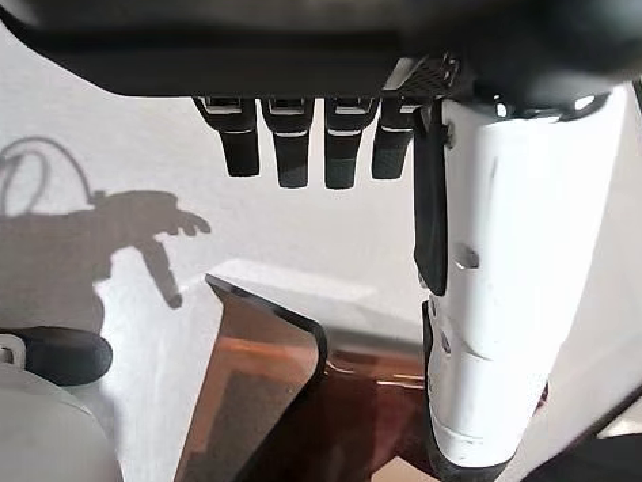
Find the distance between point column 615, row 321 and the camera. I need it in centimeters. 120.6 cm
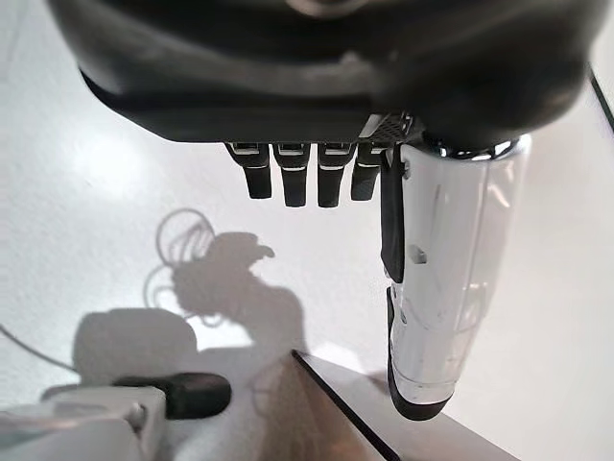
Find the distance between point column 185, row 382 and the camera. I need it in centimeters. 50.4 cm
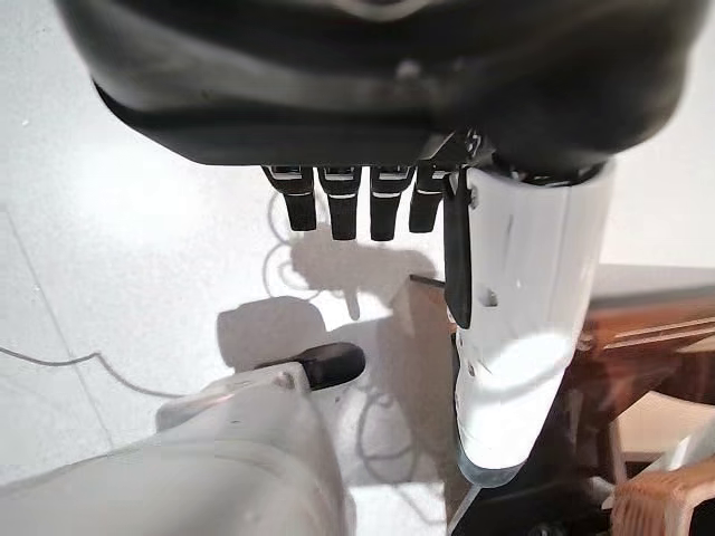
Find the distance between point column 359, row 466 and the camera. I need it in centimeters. 57.3 cm
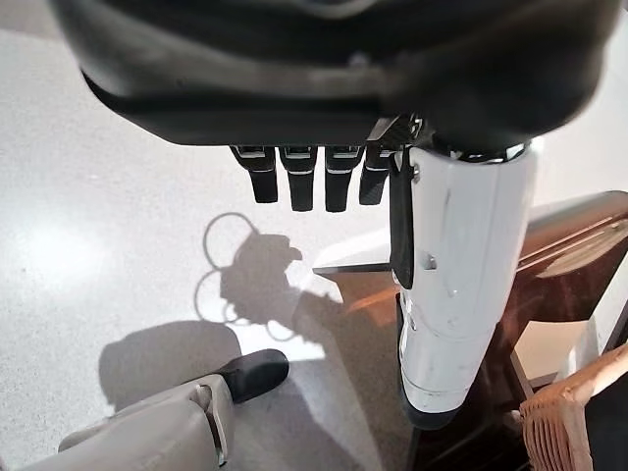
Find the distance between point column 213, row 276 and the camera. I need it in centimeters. 56.1 cm
